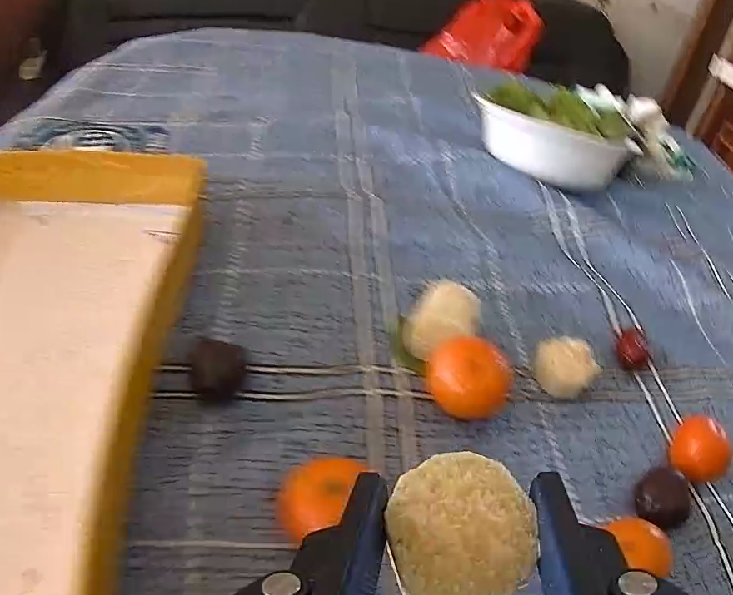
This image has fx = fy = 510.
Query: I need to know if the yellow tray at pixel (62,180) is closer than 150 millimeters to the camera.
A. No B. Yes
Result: A
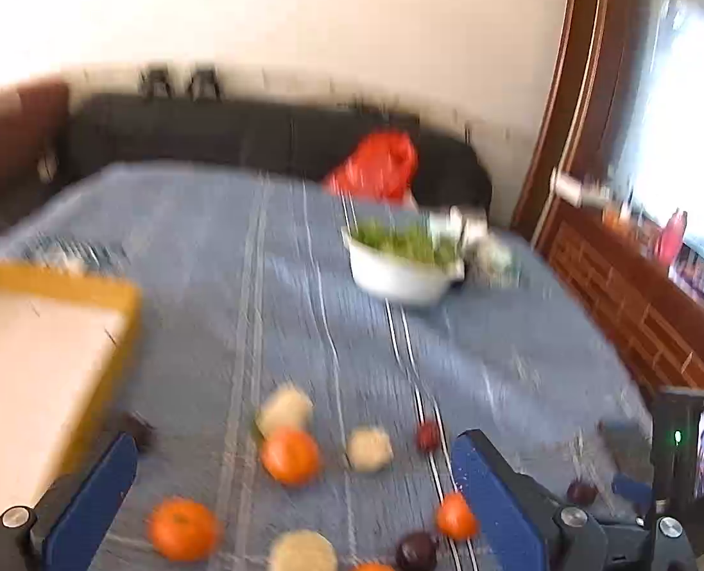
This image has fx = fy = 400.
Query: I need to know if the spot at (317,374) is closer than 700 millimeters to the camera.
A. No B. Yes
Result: B
